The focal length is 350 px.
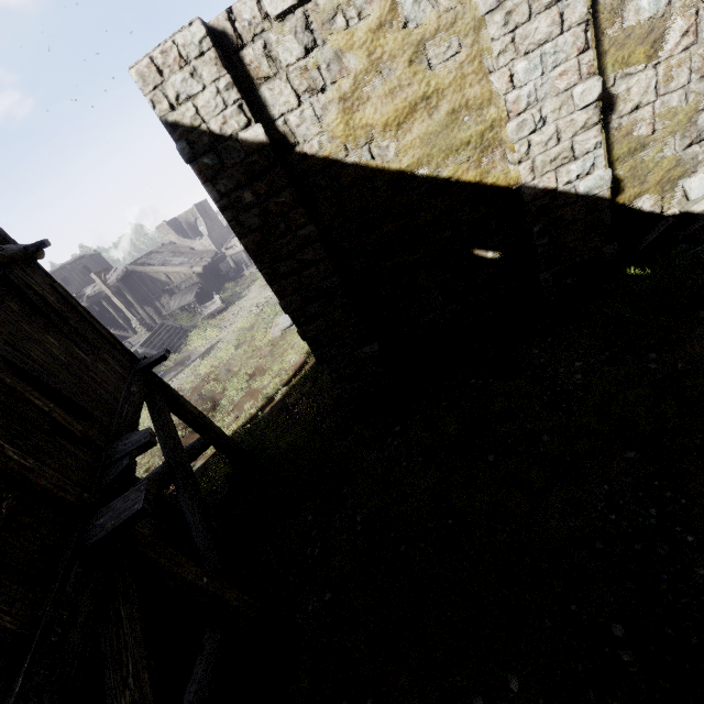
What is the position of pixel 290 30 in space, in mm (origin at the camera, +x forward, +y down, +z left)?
(5027, -4595, 872)

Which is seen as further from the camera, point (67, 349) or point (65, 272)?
point (65, 272)

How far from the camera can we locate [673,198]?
6.23 metres

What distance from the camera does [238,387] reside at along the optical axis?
15.6m

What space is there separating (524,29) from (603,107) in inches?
73.3

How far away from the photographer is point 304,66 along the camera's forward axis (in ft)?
17.2

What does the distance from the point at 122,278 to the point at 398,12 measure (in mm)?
33675

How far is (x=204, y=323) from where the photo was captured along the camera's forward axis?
24.8 metres

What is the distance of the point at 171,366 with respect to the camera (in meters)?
20.8

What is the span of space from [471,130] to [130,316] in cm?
2451

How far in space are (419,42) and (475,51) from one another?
83cm

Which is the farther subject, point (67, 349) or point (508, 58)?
point (67, 349)

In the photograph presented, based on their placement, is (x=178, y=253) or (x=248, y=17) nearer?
(x=248, y=17)

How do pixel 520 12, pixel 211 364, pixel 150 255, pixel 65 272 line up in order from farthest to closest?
pixel 65 272 → pixel 150 255 → pixel 211 364 → pixel 520 12

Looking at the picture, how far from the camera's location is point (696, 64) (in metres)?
5.29

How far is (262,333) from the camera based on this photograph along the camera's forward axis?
17688 millimetres

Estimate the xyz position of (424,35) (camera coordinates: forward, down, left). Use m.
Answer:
(5.03, -4.52, -1.03)

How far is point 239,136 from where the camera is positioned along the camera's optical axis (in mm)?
5461

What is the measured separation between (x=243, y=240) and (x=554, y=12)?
18.2 feet

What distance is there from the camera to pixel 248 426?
447 inches

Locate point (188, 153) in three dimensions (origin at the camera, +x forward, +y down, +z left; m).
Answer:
(5.56, -3.14, 2.58)

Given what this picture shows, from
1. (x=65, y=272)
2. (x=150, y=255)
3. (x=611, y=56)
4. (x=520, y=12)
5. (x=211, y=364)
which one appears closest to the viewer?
(x=520, y=12)

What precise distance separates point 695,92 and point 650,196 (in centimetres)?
148
